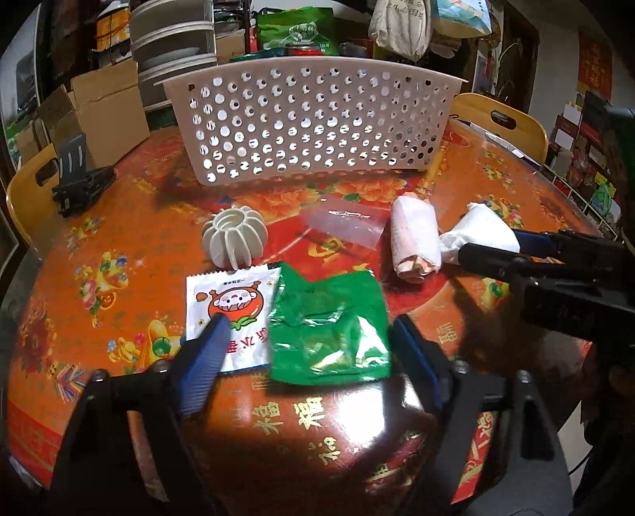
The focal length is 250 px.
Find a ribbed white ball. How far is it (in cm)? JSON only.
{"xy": [234, 238], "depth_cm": 14.0}
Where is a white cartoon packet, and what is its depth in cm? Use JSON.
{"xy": [230, 306], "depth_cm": 12.9}
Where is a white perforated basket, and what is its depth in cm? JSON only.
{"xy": [310, 127], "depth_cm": 19.2}
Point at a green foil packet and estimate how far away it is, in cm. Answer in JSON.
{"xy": [326, 330], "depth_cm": 10.7}
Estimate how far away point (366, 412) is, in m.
0.097
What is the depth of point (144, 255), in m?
0.171
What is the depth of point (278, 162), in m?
0.216
